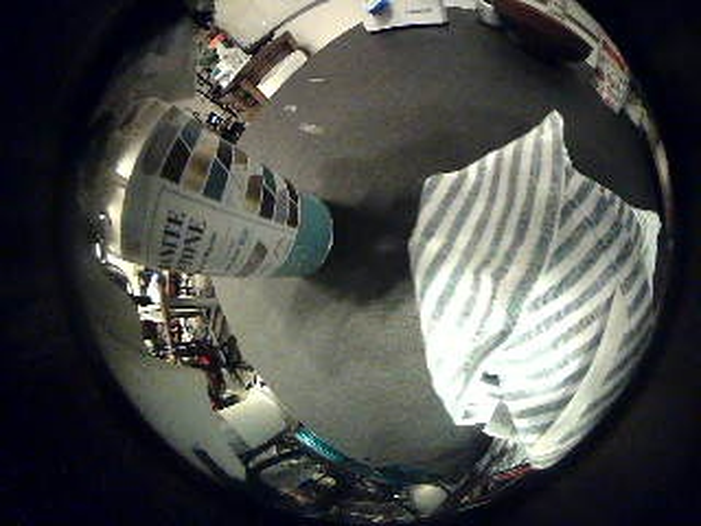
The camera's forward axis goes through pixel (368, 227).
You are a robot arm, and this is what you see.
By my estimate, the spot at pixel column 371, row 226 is 11.9 cm from the camera.
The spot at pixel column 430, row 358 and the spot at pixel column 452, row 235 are 6.1 cm apart.
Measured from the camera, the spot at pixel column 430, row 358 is 6.2 cm away.
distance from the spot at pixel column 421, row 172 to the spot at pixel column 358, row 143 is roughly 6.6 cm
